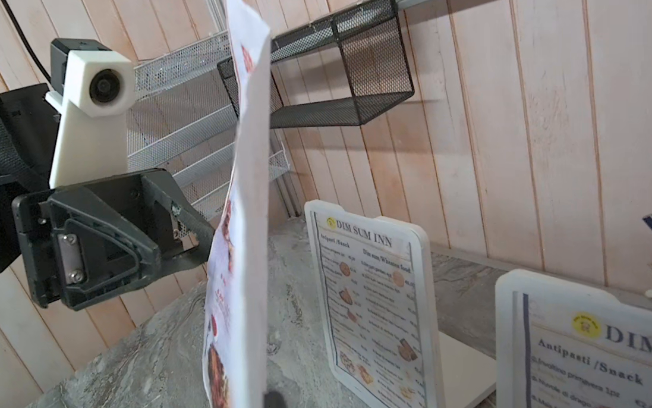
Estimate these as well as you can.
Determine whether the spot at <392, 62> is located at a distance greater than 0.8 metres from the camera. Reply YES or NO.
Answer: NO
